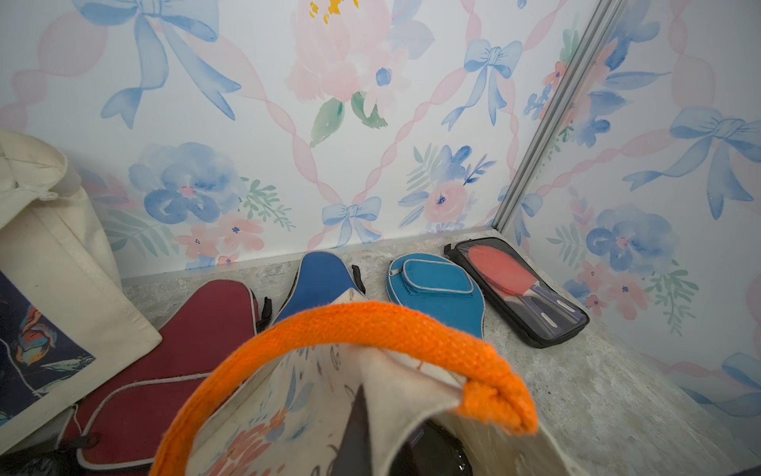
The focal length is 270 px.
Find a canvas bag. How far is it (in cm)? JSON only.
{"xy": [75, 333], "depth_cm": 28.7}
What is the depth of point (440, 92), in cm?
52.8
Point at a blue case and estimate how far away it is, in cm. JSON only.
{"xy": [429, 285], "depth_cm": 51.7}
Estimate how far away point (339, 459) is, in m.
0.062
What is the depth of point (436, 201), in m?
0.693
